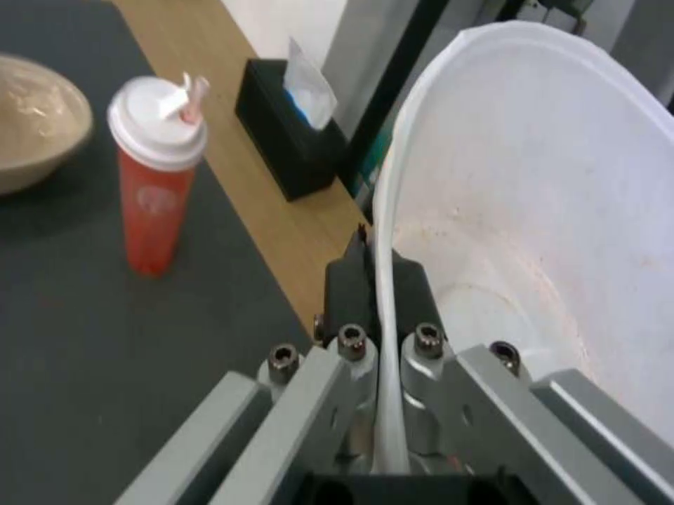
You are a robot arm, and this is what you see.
Prompt: How do the spot at (288, 115) and the spot at (587, 242) compare, which is closer to the camera?
Response: spot at (587, 242)

Prompt: How do the spot at (198, 132) and the spot at (86, 180) compare, which is closer to the camera?
Response: spot at (198, 132)

Prompt: How do the spot at (246, 24) and the spot at (76, 341) compare, which is closer to the camera?
Response: spot at (76, 341)

Prompt: From where this photo was taken, how far away is the spot at (47, 452) (centimeters)? Just the number.
Response: 34.3

Prompt: Distance from the spot at (76, 341) to the spot at (47, 452) (centimeters)? Just the number.
Response: 9.2

Prompt: For the log: distance between the spot at (86, 180) and the spot at (246, 24) (centimeters)? Just the number.
Response: 50.7

